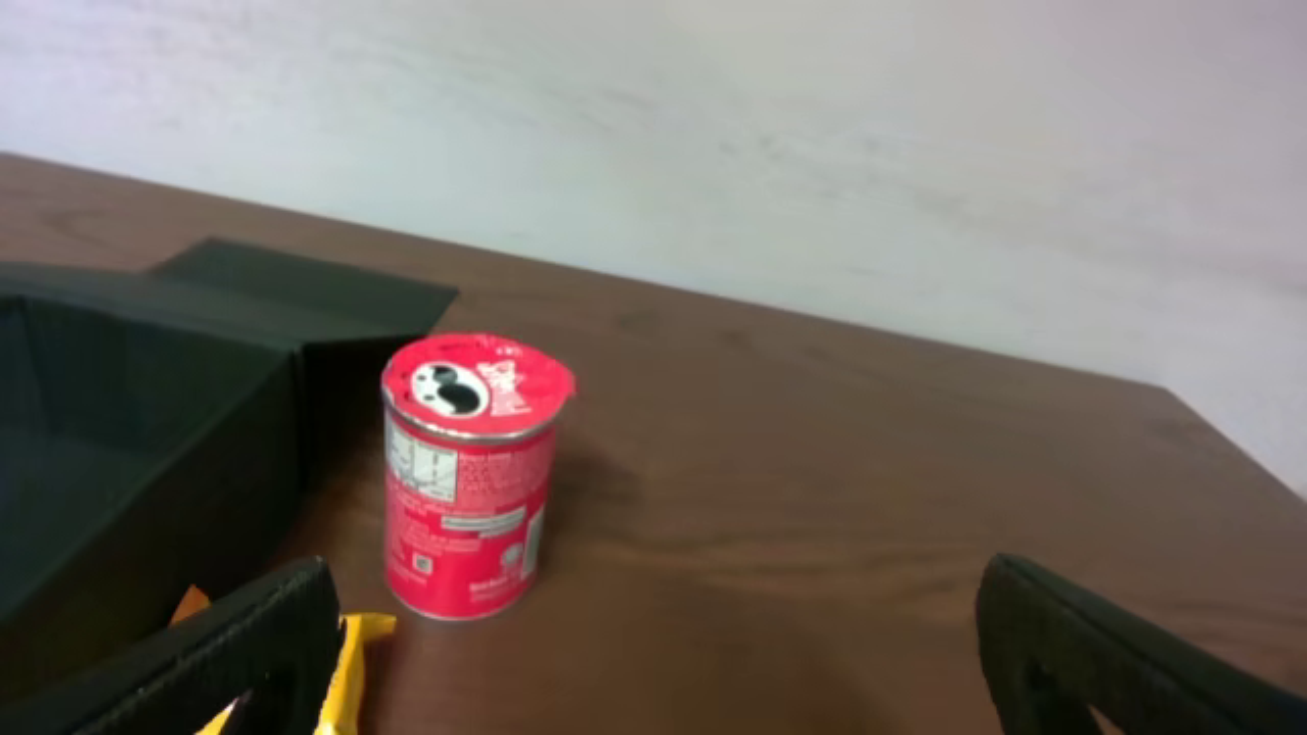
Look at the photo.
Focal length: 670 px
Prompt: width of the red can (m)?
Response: 0.060 m

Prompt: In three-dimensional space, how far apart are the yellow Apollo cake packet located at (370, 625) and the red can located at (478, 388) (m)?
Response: 0.098 m

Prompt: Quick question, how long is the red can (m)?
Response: 0.118 m

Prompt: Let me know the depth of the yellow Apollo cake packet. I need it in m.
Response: 0.248 m

